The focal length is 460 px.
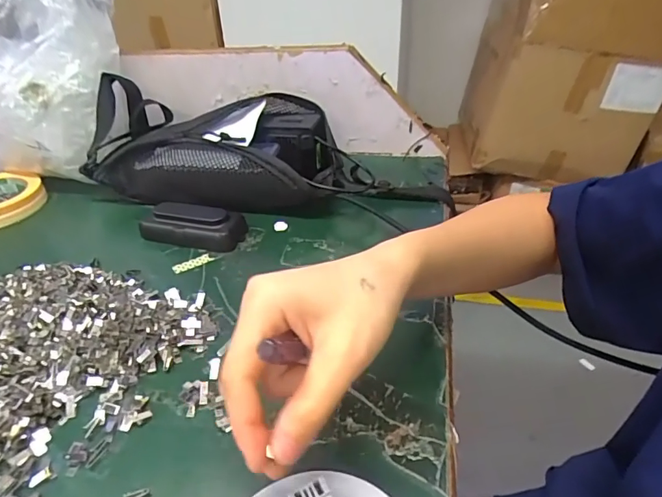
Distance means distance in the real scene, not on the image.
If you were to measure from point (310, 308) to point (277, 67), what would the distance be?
1.383 feet

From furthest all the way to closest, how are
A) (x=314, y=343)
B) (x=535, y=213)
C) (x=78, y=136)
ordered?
1. (x=78, y=136)
2. (x=535, y=213)
3. (x=314, y=343)

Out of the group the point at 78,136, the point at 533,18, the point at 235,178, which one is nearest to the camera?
the point at 235,178

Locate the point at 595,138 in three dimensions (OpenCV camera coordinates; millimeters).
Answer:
(723, -300, 1272)

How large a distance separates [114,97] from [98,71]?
0.105 feet

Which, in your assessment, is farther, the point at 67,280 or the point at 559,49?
the point at 559,49

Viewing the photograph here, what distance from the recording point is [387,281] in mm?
232

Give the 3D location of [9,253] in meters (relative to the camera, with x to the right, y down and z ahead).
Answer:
(-0.406, 0.006, 0.564)

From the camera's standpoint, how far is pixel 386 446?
27.4cm

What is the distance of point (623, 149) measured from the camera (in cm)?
130.1

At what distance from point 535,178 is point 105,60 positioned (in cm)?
118.5

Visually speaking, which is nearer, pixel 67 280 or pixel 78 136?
pixel 67 280

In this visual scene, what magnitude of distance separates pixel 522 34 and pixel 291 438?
1315 mm

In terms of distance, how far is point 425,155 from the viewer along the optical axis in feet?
1.935

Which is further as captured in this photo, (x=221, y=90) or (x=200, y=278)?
(x=221, y=90)

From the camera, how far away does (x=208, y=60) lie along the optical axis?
1.826 feet

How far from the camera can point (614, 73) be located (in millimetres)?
1191

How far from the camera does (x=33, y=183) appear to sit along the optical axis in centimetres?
54.1

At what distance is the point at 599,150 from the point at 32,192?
1352mm

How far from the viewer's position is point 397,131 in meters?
0.583

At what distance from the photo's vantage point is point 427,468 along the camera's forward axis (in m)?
0.262

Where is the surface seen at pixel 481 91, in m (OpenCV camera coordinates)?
(0.481, -0.502, 1.475)

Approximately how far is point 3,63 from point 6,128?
70mm
